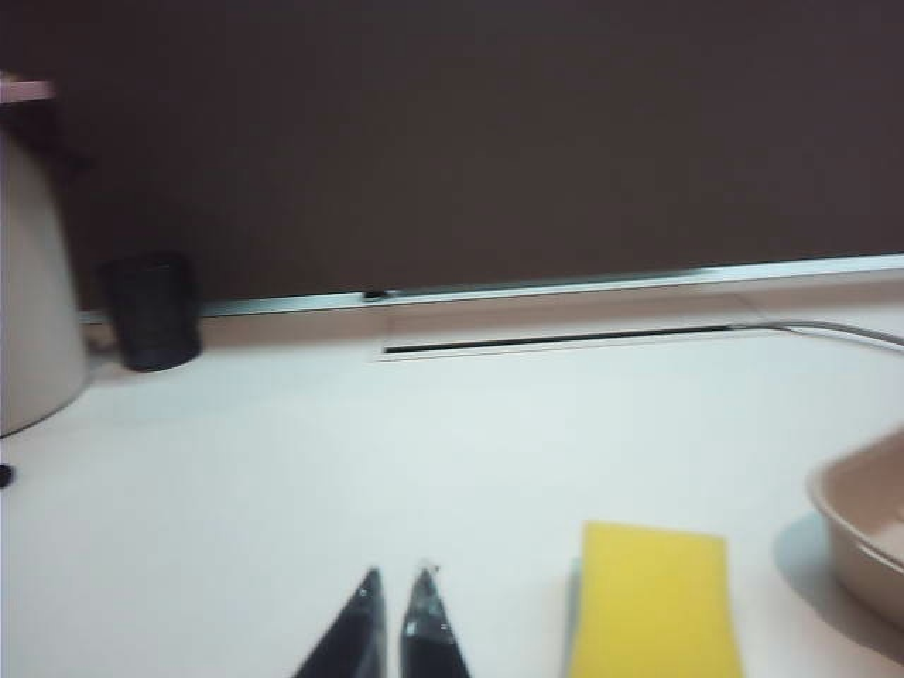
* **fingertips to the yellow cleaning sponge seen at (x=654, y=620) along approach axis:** 11.6 cm
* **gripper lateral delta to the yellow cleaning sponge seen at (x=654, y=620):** 8.8 cm right
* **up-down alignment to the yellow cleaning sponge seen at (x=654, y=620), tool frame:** 15.5 cm down
